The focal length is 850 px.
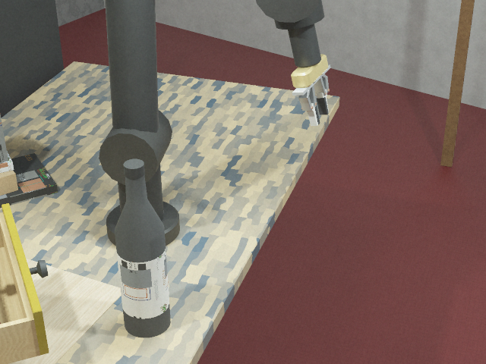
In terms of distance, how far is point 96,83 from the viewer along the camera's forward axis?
7.286ft

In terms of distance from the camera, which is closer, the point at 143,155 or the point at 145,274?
the point at 145,274

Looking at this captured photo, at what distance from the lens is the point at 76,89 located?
86.20 inches

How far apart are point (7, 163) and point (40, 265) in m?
0.50

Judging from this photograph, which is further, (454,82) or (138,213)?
(454,82)

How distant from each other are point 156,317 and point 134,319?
0.111 feet

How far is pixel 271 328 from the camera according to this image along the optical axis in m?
2.75

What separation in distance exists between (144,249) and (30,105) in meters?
0.95

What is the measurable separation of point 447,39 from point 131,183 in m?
3.12

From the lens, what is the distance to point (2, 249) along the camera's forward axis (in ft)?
4.52

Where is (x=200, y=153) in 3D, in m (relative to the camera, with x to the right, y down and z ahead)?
(-0.094, -0.063, 1.890)

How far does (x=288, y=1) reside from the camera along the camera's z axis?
1306mm

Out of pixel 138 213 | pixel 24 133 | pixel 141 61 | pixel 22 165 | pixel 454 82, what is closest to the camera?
pixel 138 213

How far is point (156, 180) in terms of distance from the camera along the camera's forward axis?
1.54 metres

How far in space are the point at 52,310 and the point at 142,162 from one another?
1.143 ft

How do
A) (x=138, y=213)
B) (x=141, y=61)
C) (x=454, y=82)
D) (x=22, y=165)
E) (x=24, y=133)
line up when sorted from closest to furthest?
(x=138, y=213)
(x=141, y=61)
(x=22, y=165)
(x=24, y=133)
(x=454, y=82)

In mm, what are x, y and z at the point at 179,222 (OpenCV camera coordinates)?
(-120, 77, 1616)

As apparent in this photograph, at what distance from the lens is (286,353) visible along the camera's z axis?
104.38 inches

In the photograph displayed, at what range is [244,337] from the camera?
2714mm

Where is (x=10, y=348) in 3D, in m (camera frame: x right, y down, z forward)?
(-0.313, 0.224, 1.142)

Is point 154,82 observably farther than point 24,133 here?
No

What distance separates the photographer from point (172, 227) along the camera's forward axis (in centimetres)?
158.2

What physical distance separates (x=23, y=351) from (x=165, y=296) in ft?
0.88
